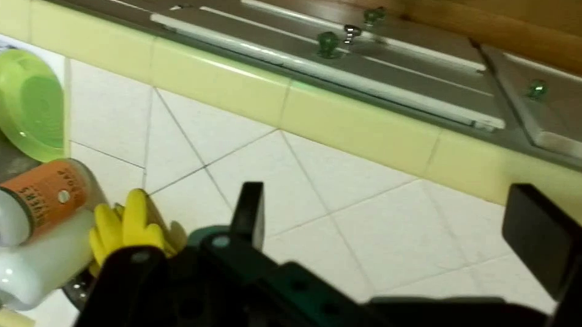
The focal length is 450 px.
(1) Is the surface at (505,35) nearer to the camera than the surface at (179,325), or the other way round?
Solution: the surface at (179,325)
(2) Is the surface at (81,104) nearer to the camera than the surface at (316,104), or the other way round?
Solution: the surface at (316,104)
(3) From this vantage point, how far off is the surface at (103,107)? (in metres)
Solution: 0.531 m
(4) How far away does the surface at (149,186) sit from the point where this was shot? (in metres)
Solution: 0.555 m
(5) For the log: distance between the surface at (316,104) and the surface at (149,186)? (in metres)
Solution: 0.244 m
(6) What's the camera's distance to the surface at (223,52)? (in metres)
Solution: 0.484 m
